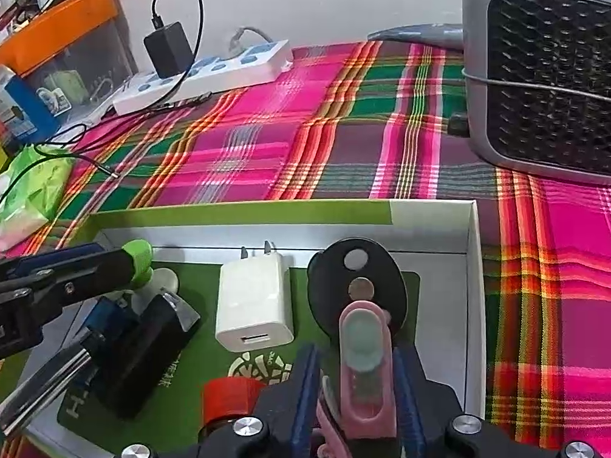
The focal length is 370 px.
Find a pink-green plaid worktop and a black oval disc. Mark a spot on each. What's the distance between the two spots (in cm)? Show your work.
Pink-green plaid worktop: at (598, 308), depth ≈ 14.5 cm
Black oval disc: at (385, 290), depth ≈ 14.6 cm
Offset in the image plane ≈ 10.2 cm
Depth offset = 14.6 - 14.5 = 0.1 cm
Straight-line distance = sqrt(offset in the image plane^2 + depth offset^2) = sqrt(10.2^2 + 0.1^2) = 10.2 cm
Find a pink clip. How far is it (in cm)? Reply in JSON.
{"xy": [367, 382], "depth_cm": 12.3}
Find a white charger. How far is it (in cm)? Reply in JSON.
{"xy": [255, 305], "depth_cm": 15.3}
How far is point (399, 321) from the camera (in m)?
0.142
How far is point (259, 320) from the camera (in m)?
0.148
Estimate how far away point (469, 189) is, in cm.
20.6
